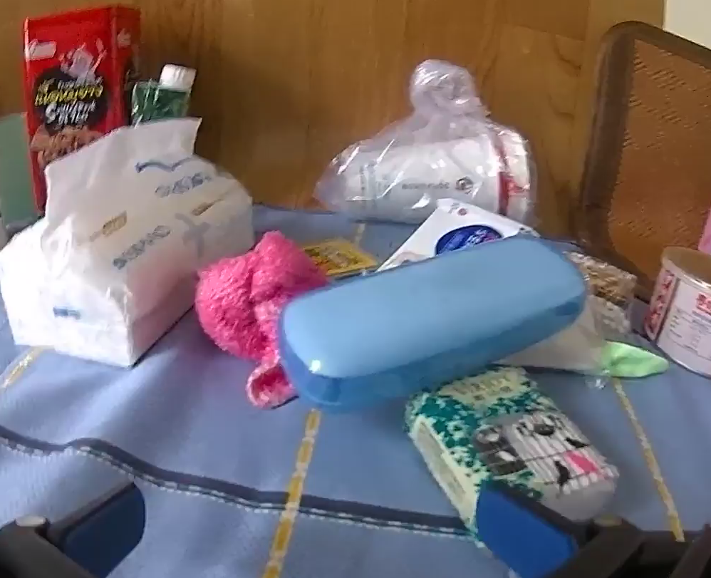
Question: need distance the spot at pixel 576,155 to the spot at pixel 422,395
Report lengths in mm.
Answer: 388 mm

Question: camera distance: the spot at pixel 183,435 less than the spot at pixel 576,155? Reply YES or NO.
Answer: YES

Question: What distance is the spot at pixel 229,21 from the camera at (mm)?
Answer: 454 mm

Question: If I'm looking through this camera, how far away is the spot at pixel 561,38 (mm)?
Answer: 451 mm

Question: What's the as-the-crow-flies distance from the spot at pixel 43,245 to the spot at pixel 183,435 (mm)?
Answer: 111 mm

